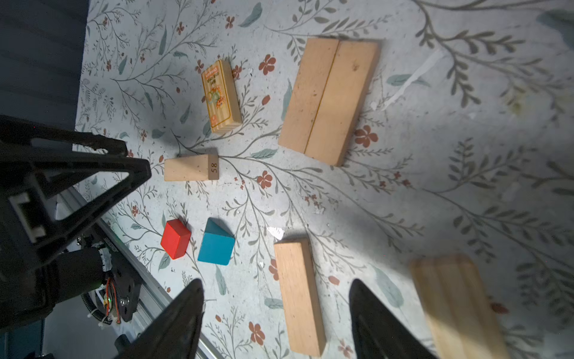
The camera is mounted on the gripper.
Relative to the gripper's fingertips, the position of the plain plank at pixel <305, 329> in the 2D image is lower.
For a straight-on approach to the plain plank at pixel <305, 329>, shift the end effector 0.022 m to the right and 0.072 m down.
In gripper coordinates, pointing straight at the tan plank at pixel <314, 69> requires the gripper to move up.
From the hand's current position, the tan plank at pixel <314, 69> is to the right.
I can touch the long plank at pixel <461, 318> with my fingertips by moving 0.095 m to the right, 0.019 m down and 0.002 m back.
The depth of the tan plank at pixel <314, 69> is 0.142 m.
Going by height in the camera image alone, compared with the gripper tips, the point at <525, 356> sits lower.
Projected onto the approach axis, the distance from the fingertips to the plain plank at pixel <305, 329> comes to 0.021 m.
